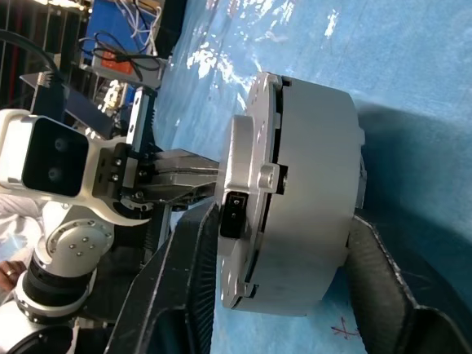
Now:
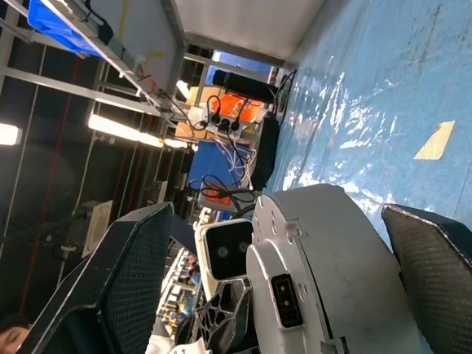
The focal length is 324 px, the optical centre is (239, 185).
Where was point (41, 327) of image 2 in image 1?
on the gripper
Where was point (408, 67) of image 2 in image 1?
out of view
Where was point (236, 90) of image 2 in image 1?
out of view
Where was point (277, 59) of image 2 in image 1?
out of view
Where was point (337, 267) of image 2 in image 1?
moved
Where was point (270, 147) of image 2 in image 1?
[177, 6]
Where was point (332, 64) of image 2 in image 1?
out of view
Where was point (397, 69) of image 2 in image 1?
out of view
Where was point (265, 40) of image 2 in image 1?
out of view
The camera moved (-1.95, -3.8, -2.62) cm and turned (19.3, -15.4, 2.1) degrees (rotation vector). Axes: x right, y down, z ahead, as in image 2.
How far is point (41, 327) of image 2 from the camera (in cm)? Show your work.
Match in image 1: it moves with the camera, so can't triangulate
Estimated depth ≈ 5.7 cm
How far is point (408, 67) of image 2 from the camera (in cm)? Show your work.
Match in image 1: out of view, so can't triangulate
Estimated depth ≈ 26.4 cm
